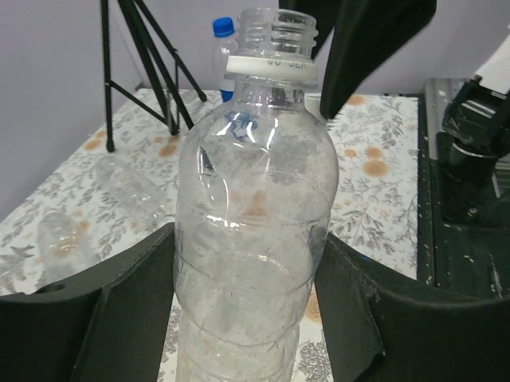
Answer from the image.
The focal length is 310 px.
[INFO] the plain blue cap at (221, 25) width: 29 millimeters.
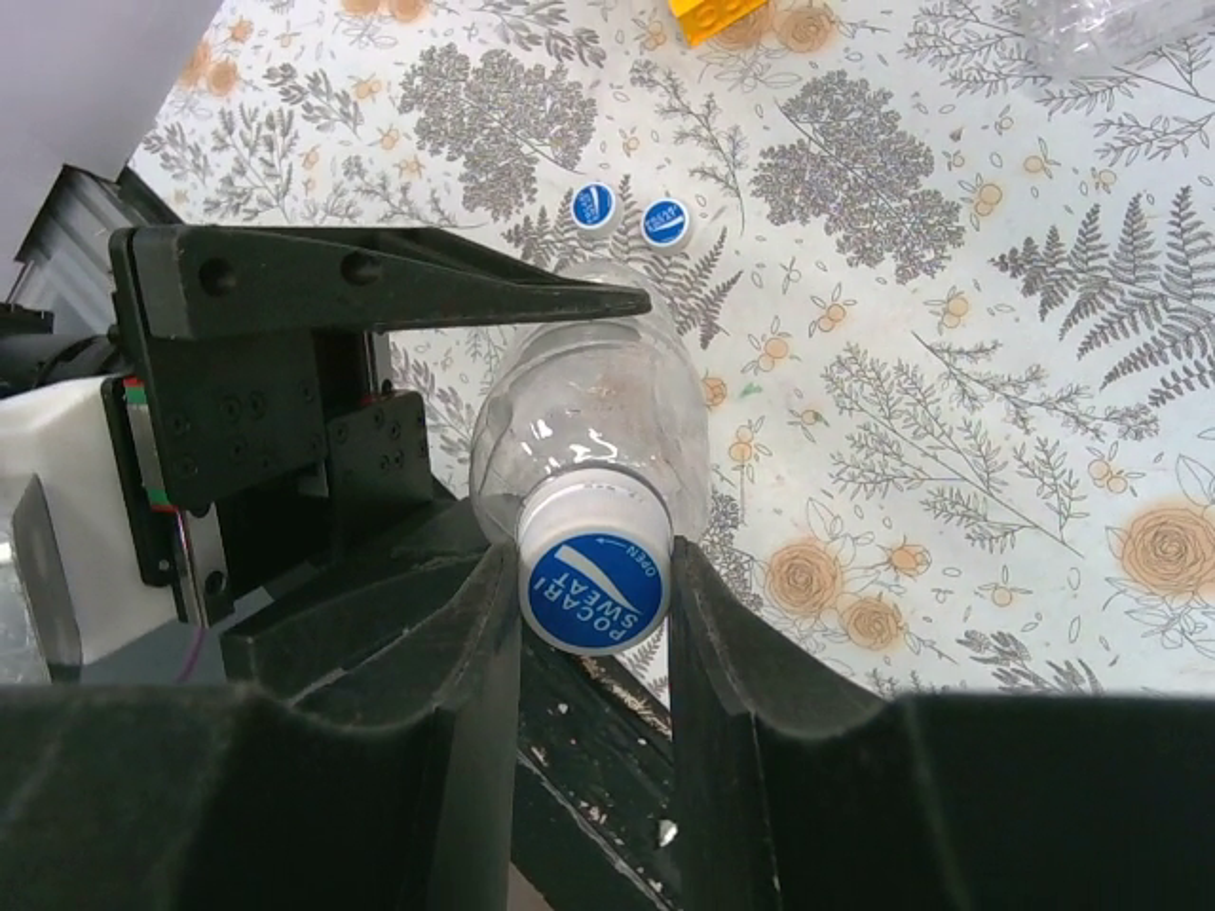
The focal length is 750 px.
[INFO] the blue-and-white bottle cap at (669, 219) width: 28 millimeters.
